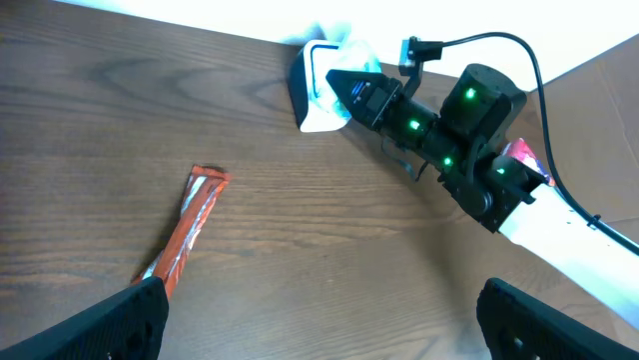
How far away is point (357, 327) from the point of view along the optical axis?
0.481 meters

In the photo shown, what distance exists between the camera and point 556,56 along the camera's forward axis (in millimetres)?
782

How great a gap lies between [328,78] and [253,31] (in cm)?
17.9

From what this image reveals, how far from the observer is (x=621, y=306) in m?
0.298

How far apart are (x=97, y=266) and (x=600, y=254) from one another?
51.1 cm

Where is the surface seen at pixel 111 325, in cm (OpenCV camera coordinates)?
(-4.7, 3.2, 7.1)

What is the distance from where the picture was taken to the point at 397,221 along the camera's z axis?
578 mm

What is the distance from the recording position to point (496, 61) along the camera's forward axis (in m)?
0.762

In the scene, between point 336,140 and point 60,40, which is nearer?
point 60,40

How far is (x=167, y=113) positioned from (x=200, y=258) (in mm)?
198

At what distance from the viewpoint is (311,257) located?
0.477 metres

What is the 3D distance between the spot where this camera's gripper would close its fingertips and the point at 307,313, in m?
0.385

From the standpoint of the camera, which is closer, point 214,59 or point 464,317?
point 214,59

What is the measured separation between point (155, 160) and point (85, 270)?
0.145 m

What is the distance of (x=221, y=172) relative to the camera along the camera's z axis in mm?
436

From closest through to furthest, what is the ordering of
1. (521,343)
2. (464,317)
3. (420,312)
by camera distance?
(521,343) < (420,312) < (464,317)

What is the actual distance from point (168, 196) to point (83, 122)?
130mm

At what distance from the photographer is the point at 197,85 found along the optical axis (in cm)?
46.8

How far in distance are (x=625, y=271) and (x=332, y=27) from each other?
501 mm

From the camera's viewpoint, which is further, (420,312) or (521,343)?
(420,312)

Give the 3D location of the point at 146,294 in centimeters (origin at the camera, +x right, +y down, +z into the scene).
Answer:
(-4.6, 3.0, 8.5)

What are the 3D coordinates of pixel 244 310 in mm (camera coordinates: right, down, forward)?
(-99, 165, 411)

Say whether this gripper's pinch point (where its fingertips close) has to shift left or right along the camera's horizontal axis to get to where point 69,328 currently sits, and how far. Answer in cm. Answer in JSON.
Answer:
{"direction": "left", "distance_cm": 4.9}

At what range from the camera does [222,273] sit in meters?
0.411

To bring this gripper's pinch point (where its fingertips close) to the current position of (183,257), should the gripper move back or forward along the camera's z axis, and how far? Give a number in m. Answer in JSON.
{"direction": "forward", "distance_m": 0.276}

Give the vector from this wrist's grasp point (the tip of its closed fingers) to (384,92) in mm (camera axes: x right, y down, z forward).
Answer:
(78, -141, 301)

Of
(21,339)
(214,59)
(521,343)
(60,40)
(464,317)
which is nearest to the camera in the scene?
(521,343)
